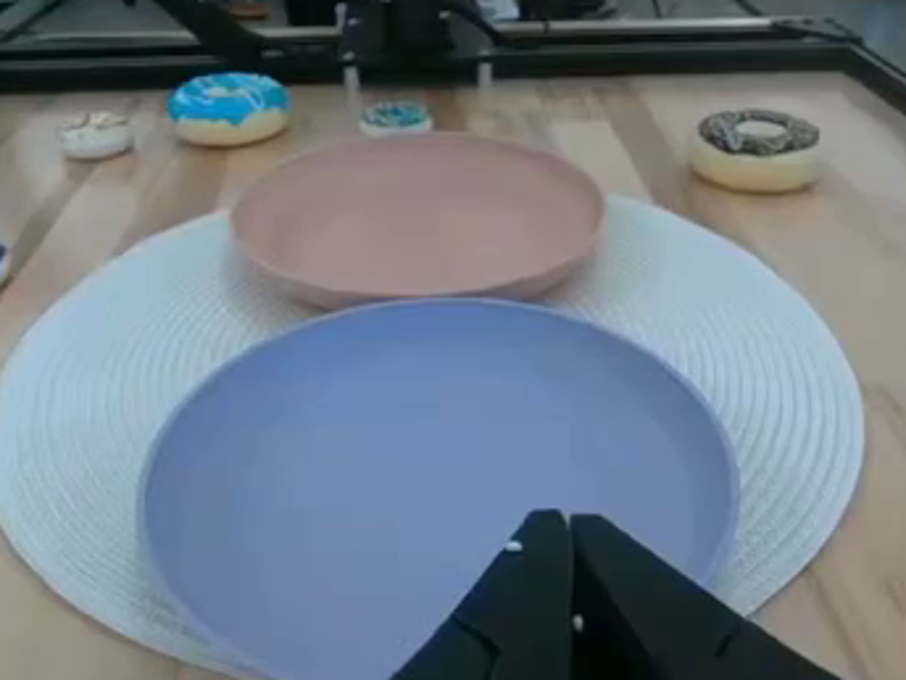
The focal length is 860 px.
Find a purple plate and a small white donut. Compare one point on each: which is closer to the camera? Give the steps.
Purple plate: at (425, 417), depth ≈ 33.0 cm
Small white donut: at (98, 130), depth ≈ 55.9 cm
Comparison: 33.0 < 55.9
Closer to the camera: purple plate
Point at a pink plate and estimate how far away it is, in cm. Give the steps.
Position in the image: (438, 212)
Edges: (232, 226), (601, 210)
Span in the image = √((601 − 232)² + (226 − 210)²) = 369 px
Real span ≈ 18.9 cm
Distance = focal length × real span / span in the image = 860 × 18.9 / 369 = 44.0 cm
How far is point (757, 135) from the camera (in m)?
0.523
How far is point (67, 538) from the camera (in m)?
0.286
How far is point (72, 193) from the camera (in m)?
0.516
